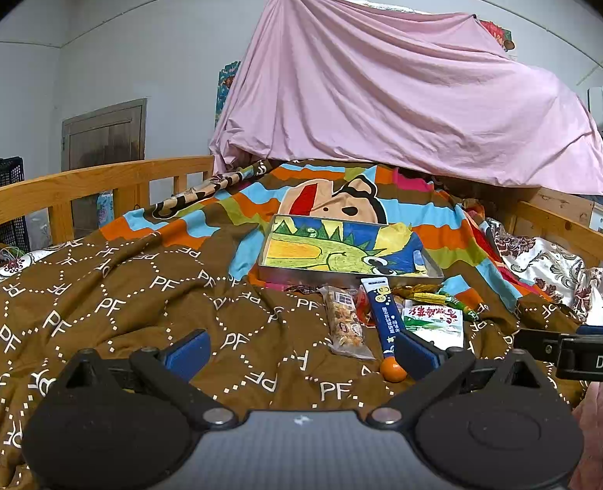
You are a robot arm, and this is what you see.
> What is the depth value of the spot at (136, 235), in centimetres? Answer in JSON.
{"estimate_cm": 46.2}
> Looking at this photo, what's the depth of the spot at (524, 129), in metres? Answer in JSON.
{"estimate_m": 0.674}
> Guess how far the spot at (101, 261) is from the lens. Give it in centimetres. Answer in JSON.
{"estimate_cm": 32.0}
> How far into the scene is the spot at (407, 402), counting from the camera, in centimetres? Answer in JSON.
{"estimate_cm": 6.2}
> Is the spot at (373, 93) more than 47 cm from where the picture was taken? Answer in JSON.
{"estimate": true}
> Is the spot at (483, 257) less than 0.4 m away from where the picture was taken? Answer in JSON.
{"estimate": false}
